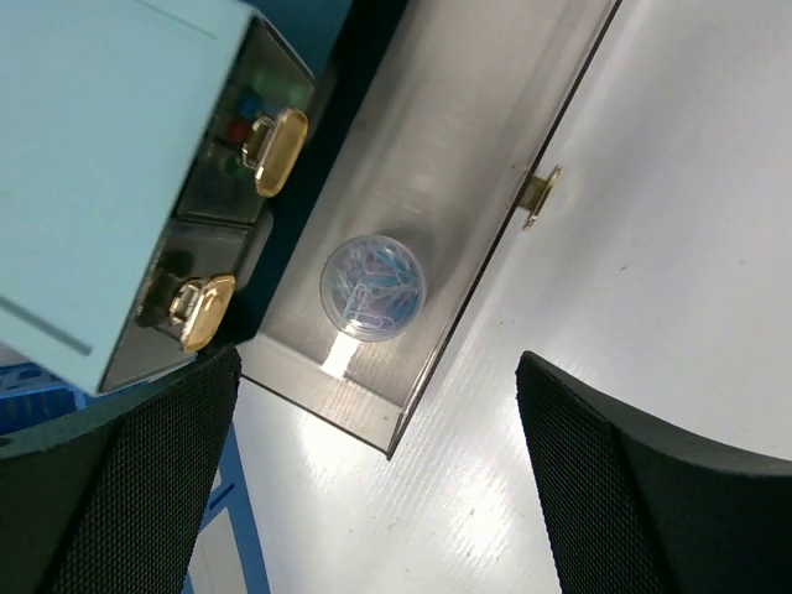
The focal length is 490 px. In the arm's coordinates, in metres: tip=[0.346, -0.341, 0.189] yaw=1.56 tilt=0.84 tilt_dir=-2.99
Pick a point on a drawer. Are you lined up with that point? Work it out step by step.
Drawer: at (422, 175)
Where the gripper would land if lowered vertically: (434, 312)
Gap right in the image ≈ -0.009 m
Gap up in the image ≈ 0.089 m
Image right, in the arm's axes = (cos(yaw), sin(yaw)) = (cos(1.56), sin(1.56)) = (0.011, 1.000)
Image up, in the arm's axes = (-sin(yaw), cos(yaw)) = (-1.000, 0.011)
Move = gap right × image right + gap up × image up = -0.009 × (0.011, 1.000) + 0.089 × (-1.000, 0.011) = (-0.089, -0.008) m
Goal = tip + move = (0.346, -0.341) + (-0.089, -0.008) = (0.257, -0.349) m
Distance to move = √((-0.089)² + (-0.008)²) = 0.089 m
Lined up (within 0.02 m)? 0.089 ≥ 0.02, so no
